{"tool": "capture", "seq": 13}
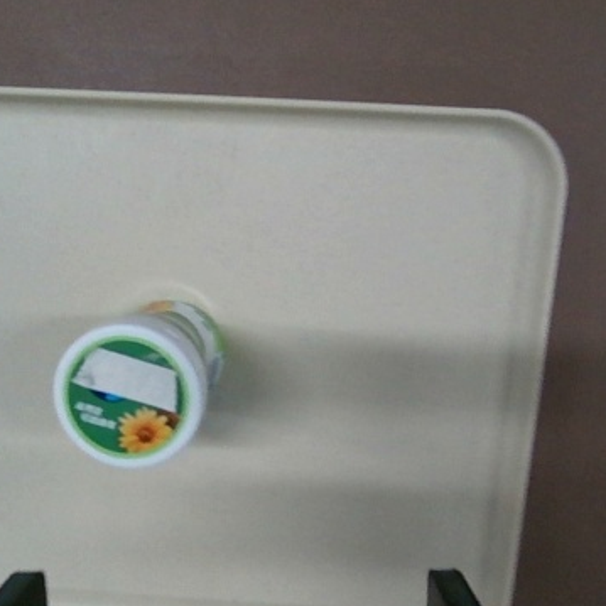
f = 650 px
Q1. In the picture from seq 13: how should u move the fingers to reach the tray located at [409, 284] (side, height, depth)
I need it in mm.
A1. 69 mm right, 65 mm up, 162 mm forward

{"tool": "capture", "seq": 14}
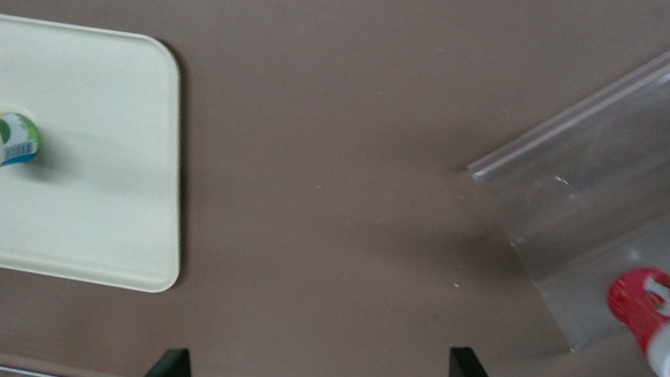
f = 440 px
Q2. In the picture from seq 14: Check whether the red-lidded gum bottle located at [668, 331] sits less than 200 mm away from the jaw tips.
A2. No

